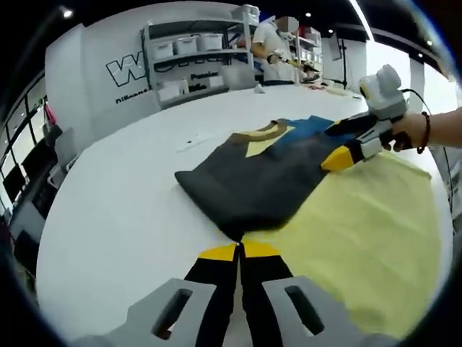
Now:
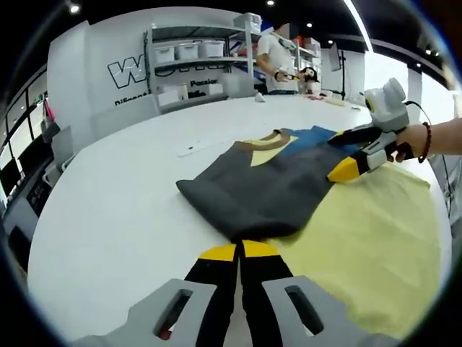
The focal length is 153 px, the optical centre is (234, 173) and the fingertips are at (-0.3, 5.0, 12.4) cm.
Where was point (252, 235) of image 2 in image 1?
[244, 226]
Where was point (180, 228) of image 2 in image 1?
[177, 219]
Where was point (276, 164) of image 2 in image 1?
[272, 154]
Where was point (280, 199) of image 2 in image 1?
[273, 189]
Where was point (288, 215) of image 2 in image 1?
[279, 204]
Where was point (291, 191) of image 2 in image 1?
[285, 181]
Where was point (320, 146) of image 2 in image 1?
[316, 135]
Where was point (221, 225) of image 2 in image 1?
[216, 217]
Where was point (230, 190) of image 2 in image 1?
[226, 181]
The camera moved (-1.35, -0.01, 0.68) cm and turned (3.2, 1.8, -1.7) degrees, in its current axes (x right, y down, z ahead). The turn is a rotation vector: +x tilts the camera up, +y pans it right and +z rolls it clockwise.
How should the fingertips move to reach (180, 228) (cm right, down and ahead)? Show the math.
In image 1: (177, 219)
Lens distortion: small
Without the rotation = (177, 219) rotated by (-3.2, -1.8, 1.7) degrees = (169, 227)
Shift in x = 169 - 180 = -11 px
Pixels from centre = 169 - 234 = -65 px
Depth = (focal length * move right - pixels from centre * move ahead) / shift = (153 * (-1.35) - (-65) * 0.68) / (-11) = (-206.55 - (-44.2)) / (-11) = -162.35 / (-11) = 14.8 cm
Right of the camera ≈ -5.8 cm
Down from the camera ≈ 5.8 cm
From the fingertips = (right, down, depth) - fingertips = (-5.8, 5.8, 14.8) - (-0.3, 5.0, 12.4) = (-5.5, 0.8, 2.4) cm
Would the fingertips close on that exact spot? no
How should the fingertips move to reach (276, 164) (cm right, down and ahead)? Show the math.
In image 1: (272, 154)
Lens distortion: small
Without the rotation = (272, 154) rotated by (-3.2, -1.8, 1.7) degrees = (267, 164)
Shift in x = 267 - 276 = -9 px, too small to triangulate
Estimated depth ≈ 22.5 cm
Right of the camera ≈ 6.4 cm
Down from the camera ≈ -1.3 cm
From the fingertips = (right, down, depth) - fingertips = (6.4, -1.3, 22.5) - (-0.3, 5.0, 12.4) = (6.7, -6.3, 10.1) cm
Would the fingertips close on that exact spot? no
